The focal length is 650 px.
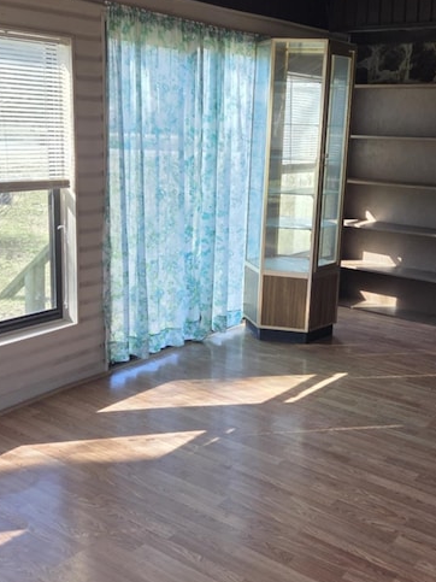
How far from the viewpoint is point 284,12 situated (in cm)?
525

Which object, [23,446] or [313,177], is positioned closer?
[23,446]

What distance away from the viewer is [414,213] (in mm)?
5945

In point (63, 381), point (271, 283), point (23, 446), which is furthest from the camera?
point (271, 283)

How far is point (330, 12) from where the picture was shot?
18.6 ft

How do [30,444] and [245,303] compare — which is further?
[245,303]

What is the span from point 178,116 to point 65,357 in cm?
182

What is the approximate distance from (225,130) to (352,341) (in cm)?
198

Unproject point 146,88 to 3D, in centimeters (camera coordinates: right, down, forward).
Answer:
(-47, -136, 434)

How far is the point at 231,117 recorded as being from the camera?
503 centimetres

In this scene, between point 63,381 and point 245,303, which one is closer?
point 63,381

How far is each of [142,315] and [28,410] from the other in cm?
104

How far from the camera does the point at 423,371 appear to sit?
4.63m

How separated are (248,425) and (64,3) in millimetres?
2663

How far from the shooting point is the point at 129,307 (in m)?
4.58

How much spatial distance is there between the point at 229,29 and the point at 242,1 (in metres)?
0.23

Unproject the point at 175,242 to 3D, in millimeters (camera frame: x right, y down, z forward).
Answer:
(-307, -357, 4781)

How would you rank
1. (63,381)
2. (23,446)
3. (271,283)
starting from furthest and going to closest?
1. (271,283)
2. (63,381)
3. (23,446)

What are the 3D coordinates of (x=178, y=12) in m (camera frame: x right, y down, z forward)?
(-0.27, -1.95, 4.50)

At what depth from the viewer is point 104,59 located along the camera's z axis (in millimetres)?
4041

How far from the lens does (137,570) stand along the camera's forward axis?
8.51 feet

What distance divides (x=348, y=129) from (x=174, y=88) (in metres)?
1.48

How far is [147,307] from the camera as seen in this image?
471cm
